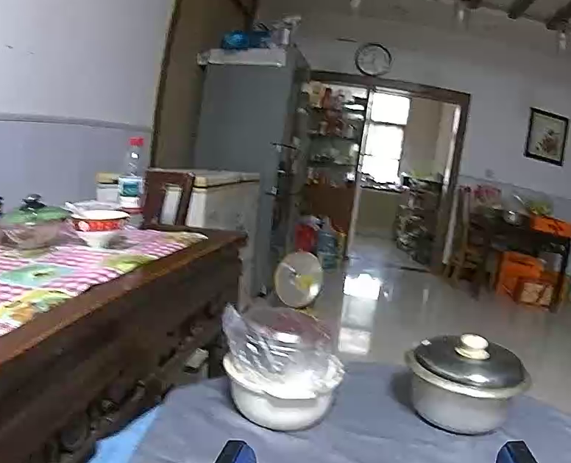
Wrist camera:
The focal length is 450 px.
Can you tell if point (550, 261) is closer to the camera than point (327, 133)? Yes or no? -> yes
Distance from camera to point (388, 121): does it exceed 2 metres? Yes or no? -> yes
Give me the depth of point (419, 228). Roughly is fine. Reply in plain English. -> Somewhere near 5.1 metres.
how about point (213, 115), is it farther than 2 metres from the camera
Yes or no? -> yes
